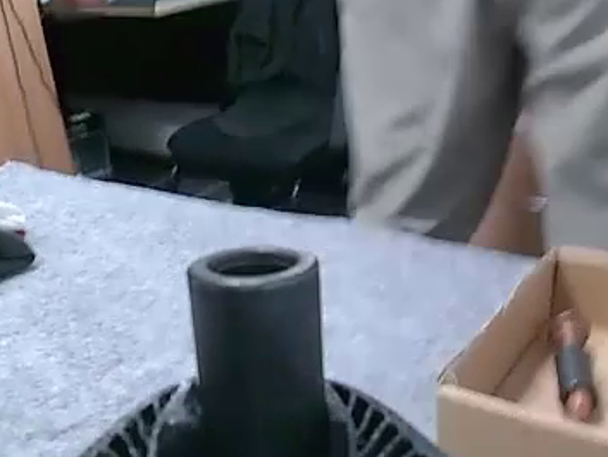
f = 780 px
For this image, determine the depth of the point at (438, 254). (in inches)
19.7 in

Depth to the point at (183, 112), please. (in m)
2.224 m

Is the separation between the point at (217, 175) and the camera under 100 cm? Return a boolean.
False

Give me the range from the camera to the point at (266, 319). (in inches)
4.5 in

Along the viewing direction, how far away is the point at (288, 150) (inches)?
69.6 in

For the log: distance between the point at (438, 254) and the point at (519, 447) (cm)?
21.5 cm

